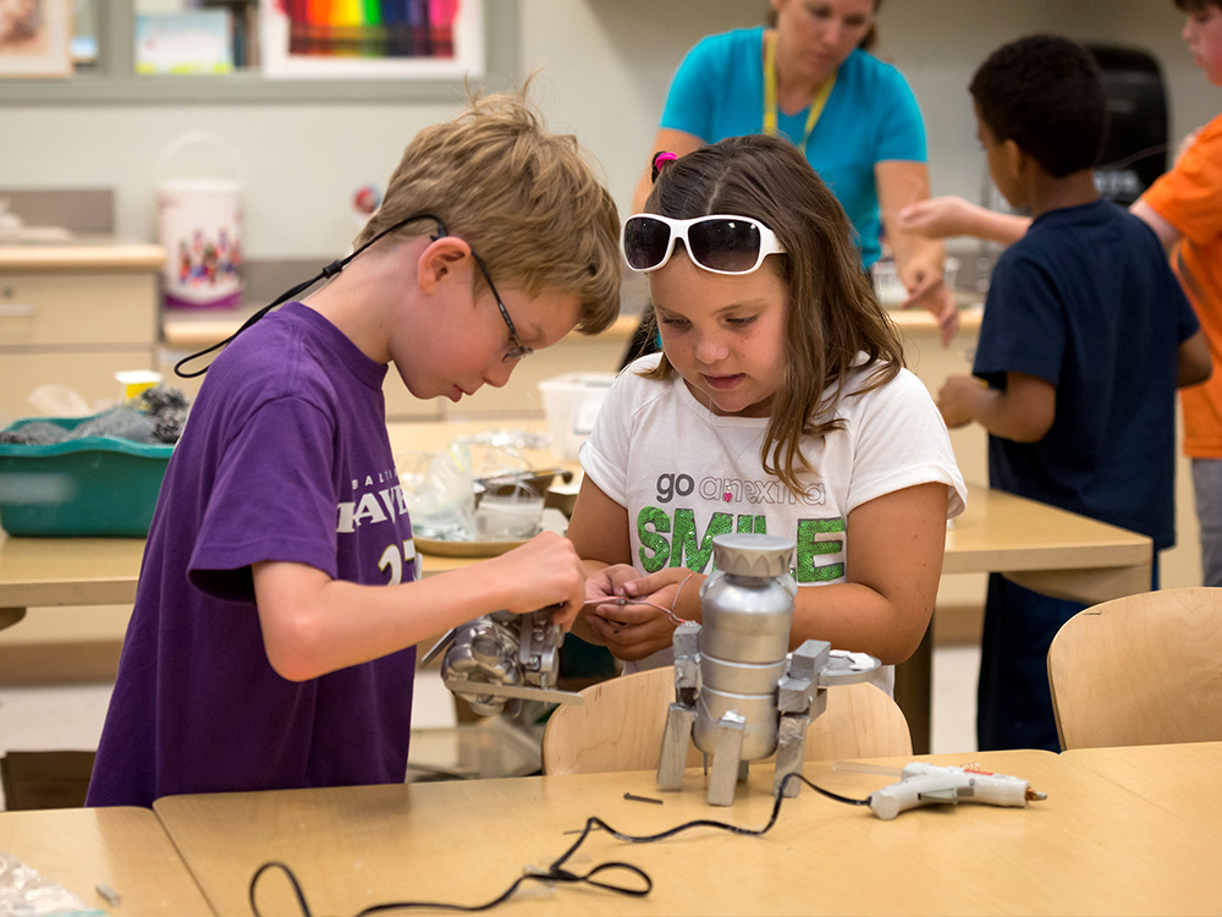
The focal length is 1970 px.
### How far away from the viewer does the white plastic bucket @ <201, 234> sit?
approx. 4.22 metres

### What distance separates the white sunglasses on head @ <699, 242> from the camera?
approx. 1.91 metres

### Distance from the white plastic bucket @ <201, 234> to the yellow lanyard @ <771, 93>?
approx. 1.74 metres

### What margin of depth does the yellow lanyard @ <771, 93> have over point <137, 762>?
approx. 1.08 metres

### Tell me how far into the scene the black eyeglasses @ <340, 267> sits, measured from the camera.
approx. 1.78 metres

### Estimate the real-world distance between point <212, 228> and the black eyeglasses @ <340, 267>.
approx. 2.55 metres

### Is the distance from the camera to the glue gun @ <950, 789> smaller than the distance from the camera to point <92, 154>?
yes

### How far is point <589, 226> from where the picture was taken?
approx. 1.80 metres

